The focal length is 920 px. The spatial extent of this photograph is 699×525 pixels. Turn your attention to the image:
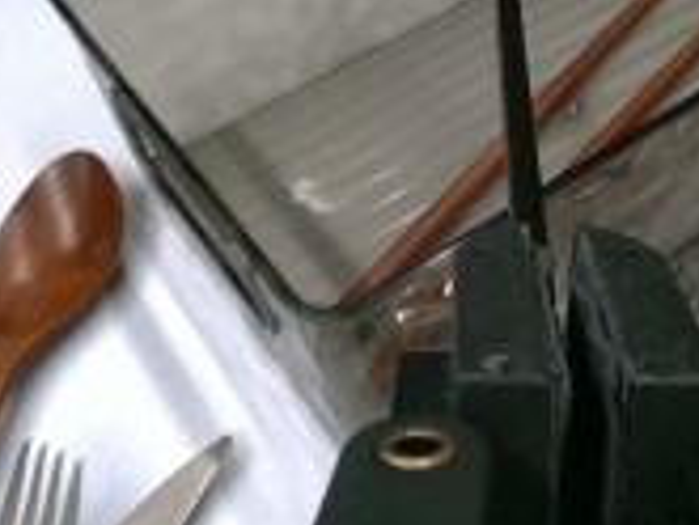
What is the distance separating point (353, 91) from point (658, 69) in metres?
0.107

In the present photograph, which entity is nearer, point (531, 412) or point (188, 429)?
point (531, 412)

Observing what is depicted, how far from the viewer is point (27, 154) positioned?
33.7 cm

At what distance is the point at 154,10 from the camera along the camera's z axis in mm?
287

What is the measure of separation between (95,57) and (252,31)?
3.21 inches

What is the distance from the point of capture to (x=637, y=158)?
19.5cm

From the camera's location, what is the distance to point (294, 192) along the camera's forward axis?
0.994 feet

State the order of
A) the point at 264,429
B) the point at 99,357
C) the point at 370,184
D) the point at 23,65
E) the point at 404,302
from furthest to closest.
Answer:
1. the point at 23,65
2. the point at 370,184
3. the point at 99,357
4. the point at 264,429
5. the point at 404,302

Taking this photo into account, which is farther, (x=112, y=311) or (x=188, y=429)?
(x=112, y=311)

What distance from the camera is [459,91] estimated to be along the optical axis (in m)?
0.318

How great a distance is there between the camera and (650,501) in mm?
74

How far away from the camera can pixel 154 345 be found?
277 millimetres

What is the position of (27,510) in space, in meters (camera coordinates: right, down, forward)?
(-0.082, 0.064, 0.250)

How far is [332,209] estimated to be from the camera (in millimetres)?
296

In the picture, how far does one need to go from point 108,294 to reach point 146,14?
3.39 inches

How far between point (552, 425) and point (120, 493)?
0.195 m

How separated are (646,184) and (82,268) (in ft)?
0.538

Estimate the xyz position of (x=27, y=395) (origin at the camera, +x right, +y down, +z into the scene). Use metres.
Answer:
(-0.090, 0.037, 0.273)

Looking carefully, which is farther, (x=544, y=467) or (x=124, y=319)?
(x=124, y=319)

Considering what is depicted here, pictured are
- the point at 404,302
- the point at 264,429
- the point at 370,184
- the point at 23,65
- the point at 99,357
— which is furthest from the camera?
the point at 23,65

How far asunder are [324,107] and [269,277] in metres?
0.150

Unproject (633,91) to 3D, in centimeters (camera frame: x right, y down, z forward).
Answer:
(9.7, -5.9, 30.4)

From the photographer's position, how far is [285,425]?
0.826ft
